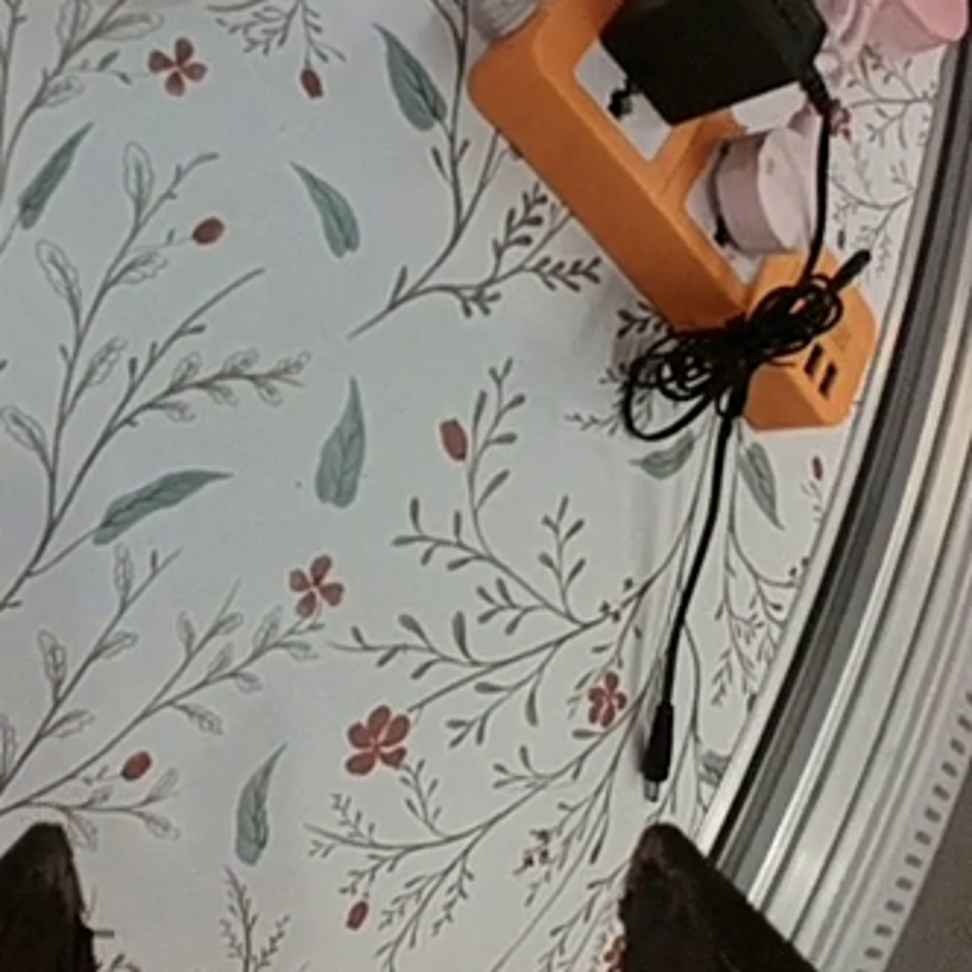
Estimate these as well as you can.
left or right the strip at pixel [668, 209] ... right
fingertip plane to the strip at pixel [668, 209] (m) ... 0.195
